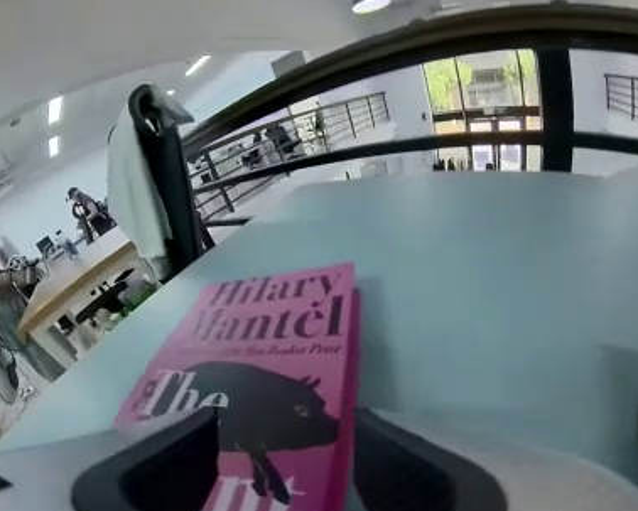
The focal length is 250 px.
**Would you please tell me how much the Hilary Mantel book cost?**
I'm sorry, but I can't tell the book's price from this photo.

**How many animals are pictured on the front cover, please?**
Just one.

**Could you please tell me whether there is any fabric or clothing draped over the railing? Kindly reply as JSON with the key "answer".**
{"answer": "yes"}

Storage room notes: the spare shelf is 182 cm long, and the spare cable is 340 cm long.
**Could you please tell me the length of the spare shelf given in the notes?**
182 cm.

**the depth at point x=422, y=253? In meters, please.**
0.256

